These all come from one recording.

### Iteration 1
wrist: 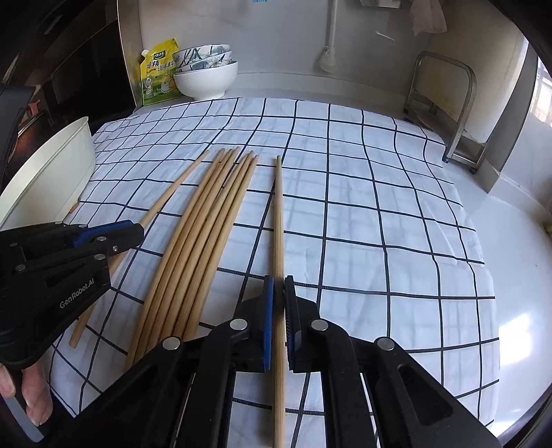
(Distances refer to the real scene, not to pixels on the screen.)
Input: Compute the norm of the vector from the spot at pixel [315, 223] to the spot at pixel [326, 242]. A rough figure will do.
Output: About 2 cm.

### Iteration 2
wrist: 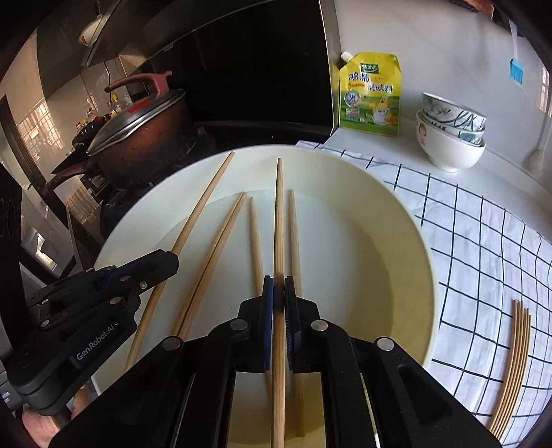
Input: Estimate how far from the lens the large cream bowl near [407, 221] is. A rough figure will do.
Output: About 13 cm.
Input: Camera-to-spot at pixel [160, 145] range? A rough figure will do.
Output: About 24 cm.
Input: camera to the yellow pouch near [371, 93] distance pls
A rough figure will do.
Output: About 31 cm.
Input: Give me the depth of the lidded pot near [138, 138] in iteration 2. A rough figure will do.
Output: About 21 cm.

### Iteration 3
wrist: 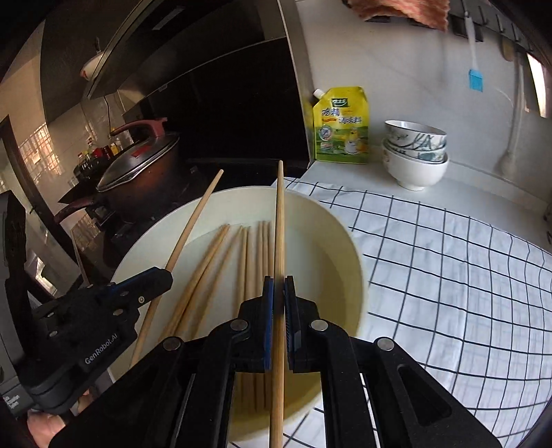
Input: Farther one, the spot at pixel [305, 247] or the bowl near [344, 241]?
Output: The spot at pixel [305, 247].
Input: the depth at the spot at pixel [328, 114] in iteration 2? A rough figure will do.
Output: About 36 cm.
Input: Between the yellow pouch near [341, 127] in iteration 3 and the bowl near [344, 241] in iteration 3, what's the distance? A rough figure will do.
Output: About 33 cm.
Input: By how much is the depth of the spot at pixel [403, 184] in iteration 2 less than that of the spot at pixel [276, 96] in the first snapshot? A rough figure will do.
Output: 11 cm.
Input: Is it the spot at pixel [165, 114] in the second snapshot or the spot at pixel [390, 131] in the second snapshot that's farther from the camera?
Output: The spot at pixel [390, 131] in the second snapshot.
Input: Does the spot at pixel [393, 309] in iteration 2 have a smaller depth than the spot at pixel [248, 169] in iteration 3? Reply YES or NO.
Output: YES.
